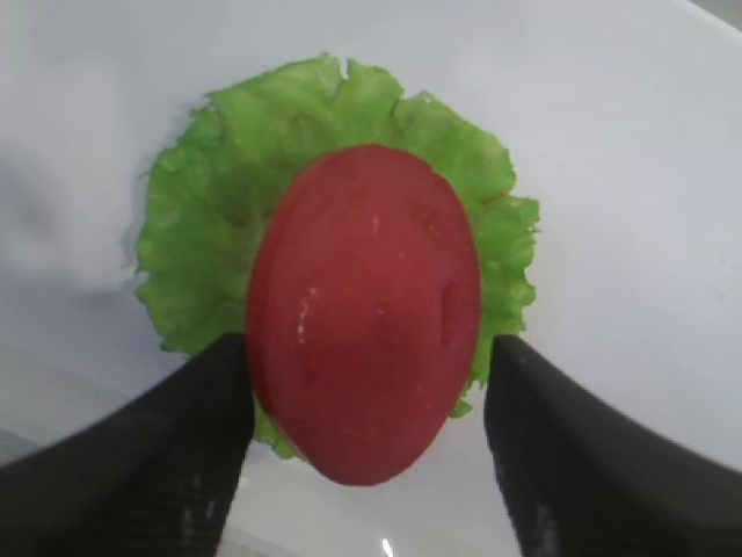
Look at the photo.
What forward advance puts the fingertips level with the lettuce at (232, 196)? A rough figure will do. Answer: 2 inches
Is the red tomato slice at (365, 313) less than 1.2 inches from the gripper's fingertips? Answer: yes
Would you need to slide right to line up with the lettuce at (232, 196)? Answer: no
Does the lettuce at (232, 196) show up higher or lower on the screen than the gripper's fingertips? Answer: higher
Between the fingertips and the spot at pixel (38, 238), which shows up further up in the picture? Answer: the spot at pixel (38, 238)
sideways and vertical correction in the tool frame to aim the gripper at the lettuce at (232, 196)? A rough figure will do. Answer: 2 inches left and 1 inch up
